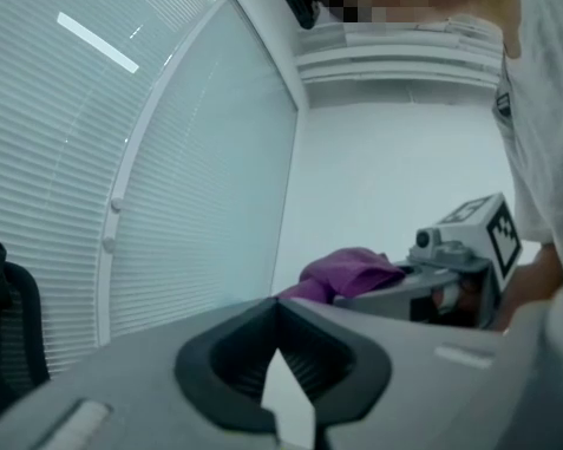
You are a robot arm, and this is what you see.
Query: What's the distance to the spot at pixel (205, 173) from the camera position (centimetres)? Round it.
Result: 68 cm
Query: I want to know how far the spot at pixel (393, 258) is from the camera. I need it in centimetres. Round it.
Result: 121 cm
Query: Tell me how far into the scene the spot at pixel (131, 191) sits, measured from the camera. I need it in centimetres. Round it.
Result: 42 cm
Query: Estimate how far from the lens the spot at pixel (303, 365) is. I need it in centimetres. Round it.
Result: 9 cm
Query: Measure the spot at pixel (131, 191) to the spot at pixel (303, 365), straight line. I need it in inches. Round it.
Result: 23 in
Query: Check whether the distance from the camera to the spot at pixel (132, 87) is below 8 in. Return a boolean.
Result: False
